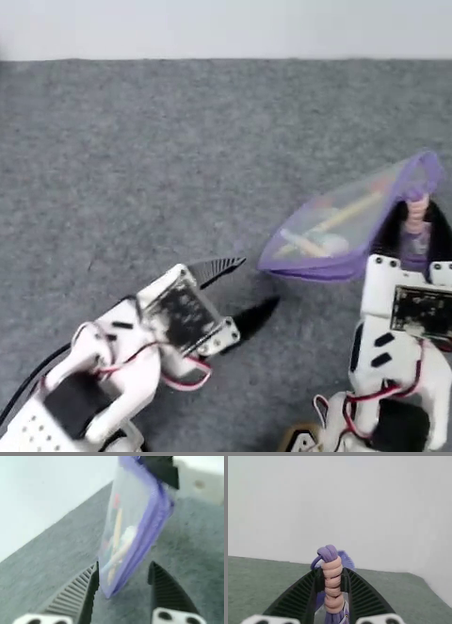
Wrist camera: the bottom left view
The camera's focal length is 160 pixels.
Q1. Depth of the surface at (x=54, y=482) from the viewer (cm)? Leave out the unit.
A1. 49.0

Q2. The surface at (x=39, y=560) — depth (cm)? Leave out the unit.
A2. 41.3

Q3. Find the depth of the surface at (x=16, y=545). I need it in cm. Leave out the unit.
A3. 46.0

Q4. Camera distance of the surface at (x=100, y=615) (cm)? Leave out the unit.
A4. 26.8

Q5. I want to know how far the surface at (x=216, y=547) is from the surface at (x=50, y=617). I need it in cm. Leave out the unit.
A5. 33.2

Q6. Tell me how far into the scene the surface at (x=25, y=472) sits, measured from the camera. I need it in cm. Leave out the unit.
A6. 42.2

